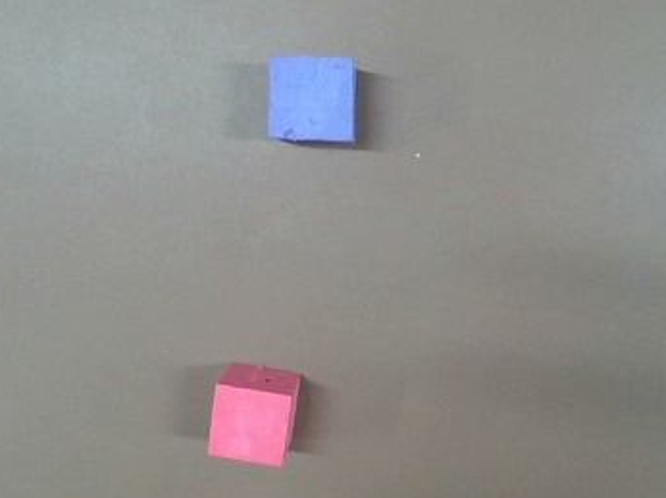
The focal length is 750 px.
Camera distance of the purple-blue cube at pixel (310, 99)?
540 millimetres.
Camera distance of the pinkish-red cube at pixel (256, 416)?
579 millimetres.
how far is the pinkish-red cube at pixel (256, 416) from the purple-blue cube at pixel (310, 99) in real life
244 millimetres.
Would a 100 millimetres slot accommodate the pinkish-red cube at pixel (256, 416) widthwise? Reply YES or NO.
YES.
